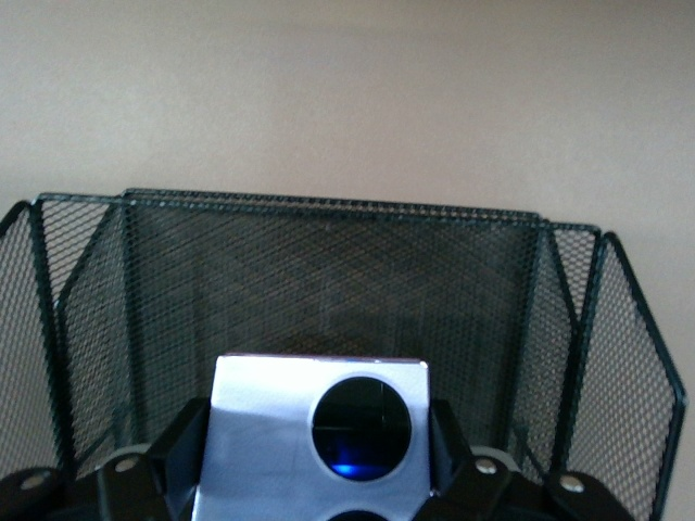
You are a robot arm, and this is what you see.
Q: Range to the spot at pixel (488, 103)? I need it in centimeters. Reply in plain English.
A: From where the picture was taken, the spot at pixel (488, 103) is about 23.2cm away.
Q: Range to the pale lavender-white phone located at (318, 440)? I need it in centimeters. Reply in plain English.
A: From where the picture was taken, the pale lavender-white phone located at (318, 440) is about 13.6cm away.
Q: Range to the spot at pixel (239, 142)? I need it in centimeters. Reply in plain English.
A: From where the picture was taken, the spot at pixel (239, 142) is about 23.4cm away.
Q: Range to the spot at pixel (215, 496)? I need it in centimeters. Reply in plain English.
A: From where the picture was taken, the spot at pixel (215, 496) is about 13.1cm away.
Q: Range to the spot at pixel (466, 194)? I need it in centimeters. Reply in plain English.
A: From where the picture was taken, the spot at pixel (466, 194) is about 24.1cm away.
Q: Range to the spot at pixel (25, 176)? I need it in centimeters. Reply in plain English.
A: From where the picture was taken, the spot at pixel (25, 176) is about 23.8cm away.
